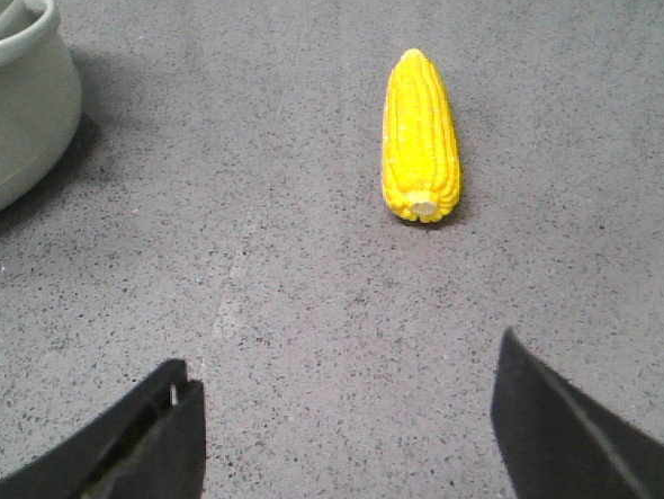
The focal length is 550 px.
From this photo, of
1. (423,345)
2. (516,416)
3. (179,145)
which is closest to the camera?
(516,416)

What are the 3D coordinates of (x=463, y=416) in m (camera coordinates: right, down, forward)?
(0.068, 0.086, 0.290)

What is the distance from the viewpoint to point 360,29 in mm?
543

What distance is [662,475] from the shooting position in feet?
0.226

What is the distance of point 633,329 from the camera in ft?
1.047

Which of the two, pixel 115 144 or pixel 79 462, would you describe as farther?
pixel 115 144

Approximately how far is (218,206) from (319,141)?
99 millimetres

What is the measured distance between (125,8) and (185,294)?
38.9cm

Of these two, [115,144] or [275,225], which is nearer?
[275,225]

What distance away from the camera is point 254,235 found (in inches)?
14.74

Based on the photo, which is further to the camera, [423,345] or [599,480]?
[423,345]

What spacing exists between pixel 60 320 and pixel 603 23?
53.6 cm

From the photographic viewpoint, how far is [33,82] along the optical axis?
353 millimetres

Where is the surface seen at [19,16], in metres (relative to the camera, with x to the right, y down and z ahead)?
(-0.189, -0.141, 0.336)

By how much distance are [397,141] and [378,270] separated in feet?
0.290

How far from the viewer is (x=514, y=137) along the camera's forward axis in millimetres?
431

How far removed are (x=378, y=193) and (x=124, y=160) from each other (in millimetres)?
197

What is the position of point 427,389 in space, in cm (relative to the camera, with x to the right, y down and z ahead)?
(5.1, 7.5, 30.0)

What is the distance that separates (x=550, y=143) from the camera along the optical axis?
0.425 m

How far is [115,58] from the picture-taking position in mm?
522

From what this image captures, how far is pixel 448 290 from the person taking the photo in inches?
13.43

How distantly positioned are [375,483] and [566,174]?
261 mm

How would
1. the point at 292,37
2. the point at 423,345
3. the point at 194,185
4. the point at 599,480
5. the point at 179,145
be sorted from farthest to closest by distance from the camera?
the point at 292,37 → the point at 179,145 → the point at 194,185 → the point at 423,345 → the point at 599,480
